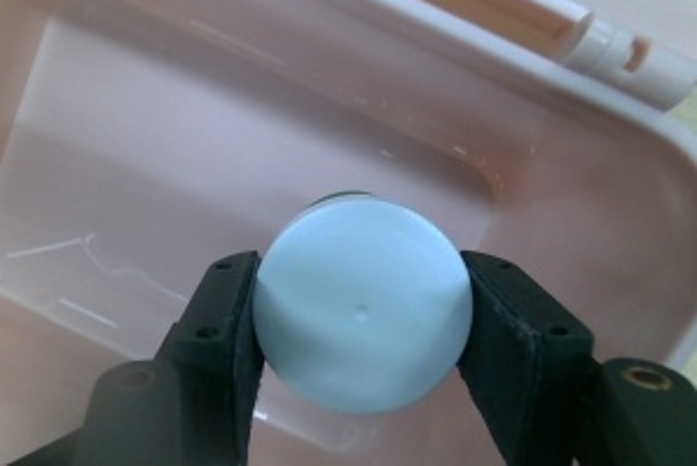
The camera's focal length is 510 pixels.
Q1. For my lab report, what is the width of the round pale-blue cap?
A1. 3.9 centimeters.

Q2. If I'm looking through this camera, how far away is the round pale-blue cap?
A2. 9.0 centimeters.

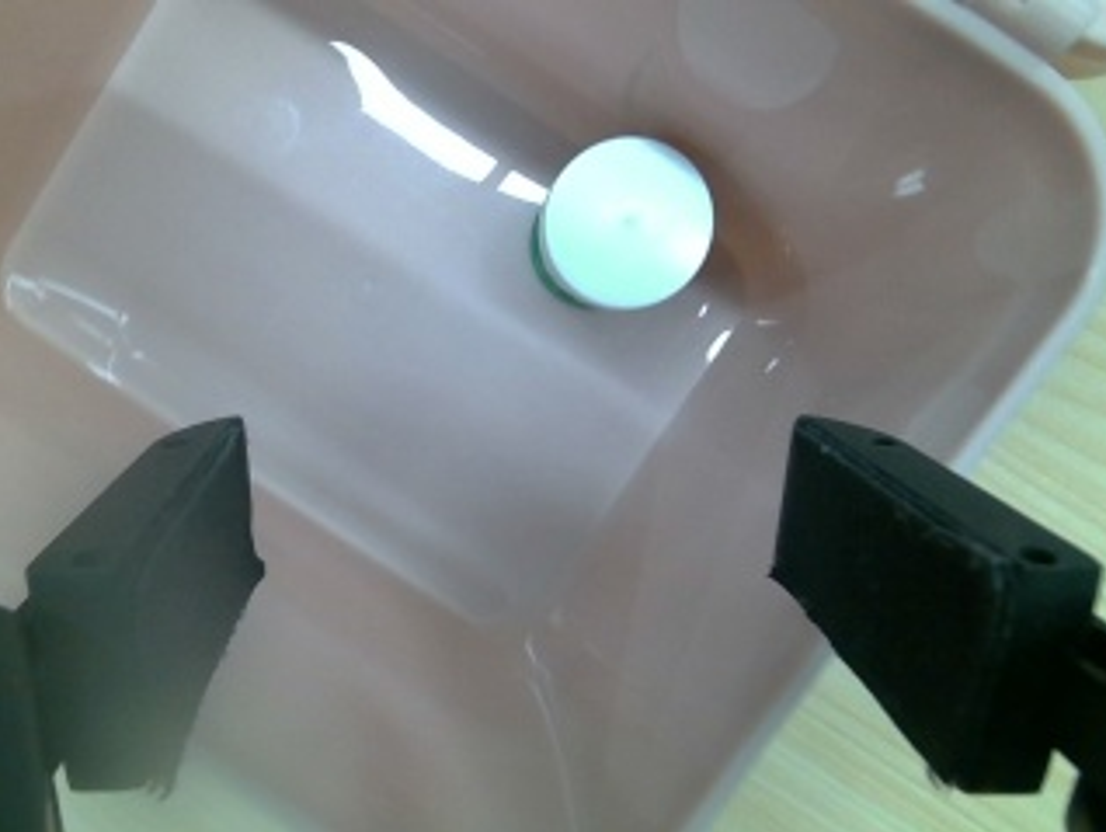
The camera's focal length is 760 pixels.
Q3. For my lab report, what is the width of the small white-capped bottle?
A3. 4.1 centimeters.

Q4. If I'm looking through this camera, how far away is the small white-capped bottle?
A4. 17.8 centimeters.

